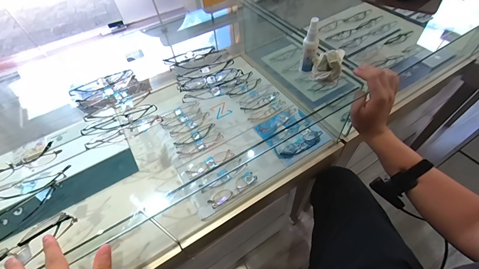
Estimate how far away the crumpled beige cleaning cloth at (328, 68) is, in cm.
47.5
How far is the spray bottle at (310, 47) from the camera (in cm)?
47.3
